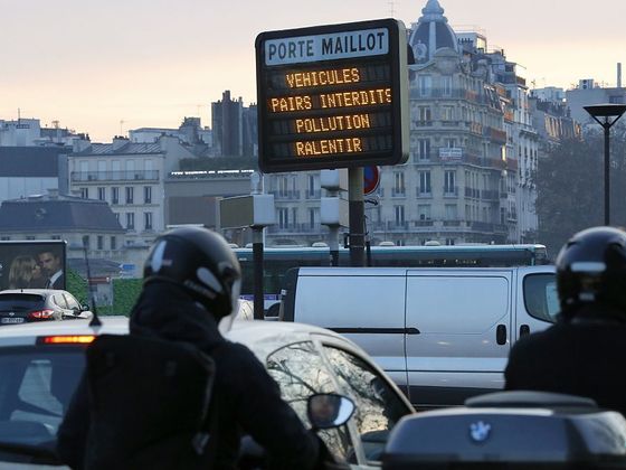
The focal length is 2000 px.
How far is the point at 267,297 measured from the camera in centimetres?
5888

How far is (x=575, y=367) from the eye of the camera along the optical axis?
5.53 meters

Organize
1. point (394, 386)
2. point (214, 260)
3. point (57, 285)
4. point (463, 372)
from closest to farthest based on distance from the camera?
point (214, 260), point (394, 386), point (463, 372), point (57, 285)

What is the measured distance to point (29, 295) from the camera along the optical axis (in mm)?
47914

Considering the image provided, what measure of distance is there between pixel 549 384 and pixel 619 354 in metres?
0.22

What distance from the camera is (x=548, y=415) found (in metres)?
4.84

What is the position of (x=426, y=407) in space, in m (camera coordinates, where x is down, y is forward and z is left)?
(1.65, 19.09, -1.08)

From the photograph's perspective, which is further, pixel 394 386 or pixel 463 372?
pixel 463 372

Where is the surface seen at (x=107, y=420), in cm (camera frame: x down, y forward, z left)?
(52, 565, 58)

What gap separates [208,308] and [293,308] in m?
14.5

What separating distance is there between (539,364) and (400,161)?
624 inches

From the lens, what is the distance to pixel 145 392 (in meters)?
5.57

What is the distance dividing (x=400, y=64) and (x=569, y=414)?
54.1 ft

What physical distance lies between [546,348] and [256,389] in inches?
32.3

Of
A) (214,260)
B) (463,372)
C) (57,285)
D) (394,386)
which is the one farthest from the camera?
(57,285)

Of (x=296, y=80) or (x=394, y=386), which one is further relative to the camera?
(x=296, y=80)

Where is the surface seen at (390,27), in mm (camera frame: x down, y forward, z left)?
(-2199, 21171, -824)

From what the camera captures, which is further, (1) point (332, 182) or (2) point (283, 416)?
(1) point (332, 182)

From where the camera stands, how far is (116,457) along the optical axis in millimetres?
5598

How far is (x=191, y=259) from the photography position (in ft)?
19.4

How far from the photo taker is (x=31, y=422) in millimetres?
6829

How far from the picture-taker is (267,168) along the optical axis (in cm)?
2203

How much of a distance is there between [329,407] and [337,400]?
0.12ft
